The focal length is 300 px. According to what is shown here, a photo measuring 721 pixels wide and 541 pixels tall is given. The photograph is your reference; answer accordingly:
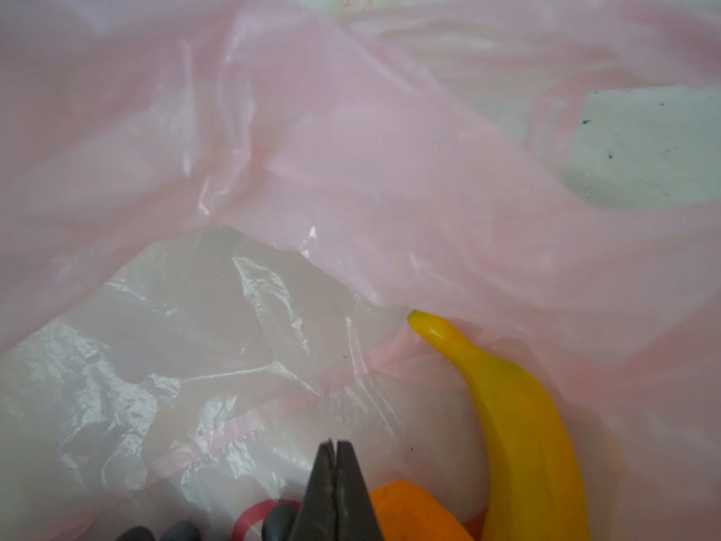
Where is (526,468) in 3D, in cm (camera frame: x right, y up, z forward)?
(6.1, -6.9, 11.5)

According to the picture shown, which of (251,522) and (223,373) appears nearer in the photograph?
(251,522)

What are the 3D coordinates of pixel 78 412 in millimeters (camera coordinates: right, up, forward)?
(-164, -77, 158)

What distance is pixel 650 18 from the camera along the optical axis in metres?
0.204

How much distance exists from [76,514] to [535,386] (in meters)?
0.233

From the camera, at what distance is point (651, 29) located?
20.2 centimetres

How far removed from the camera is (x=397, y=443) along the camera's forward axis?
0.466ft

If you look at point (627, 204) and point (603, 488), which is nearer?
point (603, 488)

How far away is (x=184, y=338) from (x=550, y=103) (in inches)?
9.78

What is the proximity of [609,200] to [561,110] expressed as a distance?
57 mm

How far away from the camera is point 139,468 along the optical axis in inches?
5.76

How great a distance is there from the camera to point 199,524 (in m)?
0.137

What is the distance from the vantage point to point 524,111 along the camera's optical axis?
19.2 cm

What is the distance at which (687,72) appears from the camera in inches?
7.51

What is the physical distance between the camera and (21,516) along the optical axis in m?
0.143

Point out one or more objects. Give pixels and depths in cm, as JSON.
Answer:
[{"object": "yellow banana", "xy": [519, 421], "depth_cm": 12.0}]

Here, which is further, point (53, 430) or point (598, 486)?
point (53, 430)

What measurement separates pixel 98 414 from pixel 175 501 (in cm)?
6.7
